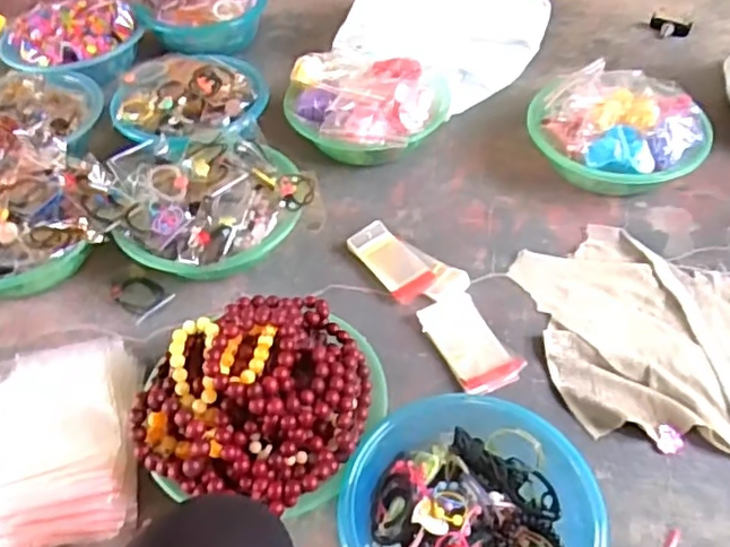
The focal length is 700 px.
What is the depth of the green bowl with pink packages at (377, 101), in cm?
102.5
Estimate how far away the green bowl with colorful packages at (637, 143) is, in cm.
98.3
